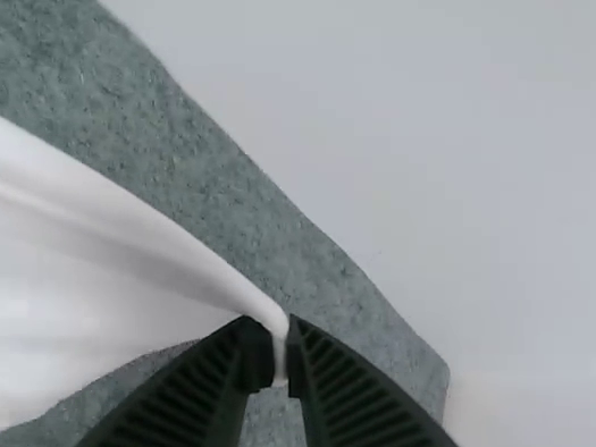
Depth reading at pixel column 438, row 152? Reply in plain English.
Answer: As far as I can tell, pixel column 438, row 152 is 11.5 in from the camera.
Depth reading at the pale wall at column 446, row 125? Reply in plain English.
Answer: As far as I can tell, the pale wall at column 446, row 125 is 10.8 in from the camera.
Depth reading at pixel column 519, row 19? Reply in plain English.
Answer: As far as I can tell, pixel column 519, row 19 is 8.6 in from the camera.
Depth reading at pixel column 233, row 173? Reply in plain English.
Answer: As far as I can tell, pixel column 233, row 173 is 13.0 in from the camera.
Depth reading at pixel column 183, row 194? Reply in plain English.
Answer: As far as I can tell, pixel column 183, row 194 is 11.8 in from the camera.
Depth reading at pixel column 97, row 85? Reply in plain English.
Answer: As far as I can tell, pixel column 97, row 85 is 10.6 in from the camera.
